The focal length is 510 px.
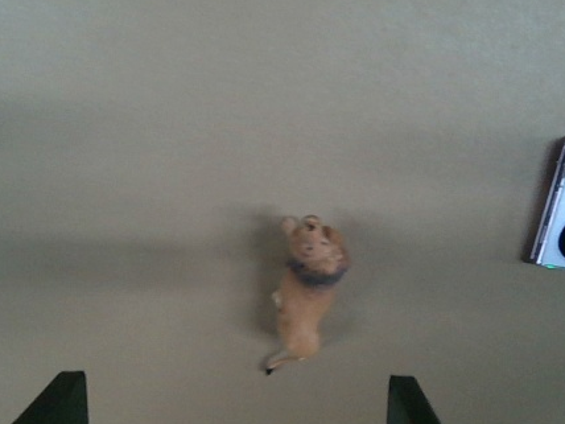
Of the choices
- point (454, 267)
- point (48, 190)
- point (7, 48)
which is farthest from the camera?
point (454, 267)

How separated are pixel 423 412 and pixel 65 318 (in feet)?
0.913

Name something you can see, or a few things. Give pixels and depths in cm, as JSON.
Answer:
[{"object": "tiny lion statue", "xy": [308, 293], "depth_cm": 28.3}]

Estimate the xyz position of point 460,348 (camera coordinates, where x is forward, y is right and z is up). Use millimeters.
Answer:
(363, 125, -96)

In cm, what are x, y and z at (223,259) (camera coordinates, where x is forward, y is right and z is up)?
(33.5, -3.9, -3.1)

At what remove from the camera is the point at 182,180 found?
12.58 inches

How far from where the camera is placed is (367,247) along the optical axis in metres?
0.339

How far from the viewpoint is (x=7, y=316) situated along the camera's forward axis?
33.6 cm

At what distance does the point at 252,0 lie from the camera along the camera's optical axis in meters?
0.295

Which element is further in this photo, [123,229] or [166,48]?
[123,229]

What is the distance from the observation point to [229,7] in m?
0.295

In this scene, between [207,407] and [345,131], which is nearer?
[345,131]

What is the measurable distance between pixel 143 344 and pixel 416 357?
0.627 feet

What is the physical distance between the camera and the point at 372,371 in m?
0.364

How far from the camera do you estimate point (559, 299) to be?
14.10 inches

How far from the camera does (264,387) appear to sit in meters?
0.362

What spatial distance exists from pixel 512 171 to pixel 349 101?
11.7 cm

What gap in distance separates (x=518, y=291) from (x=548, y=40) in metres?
0.164
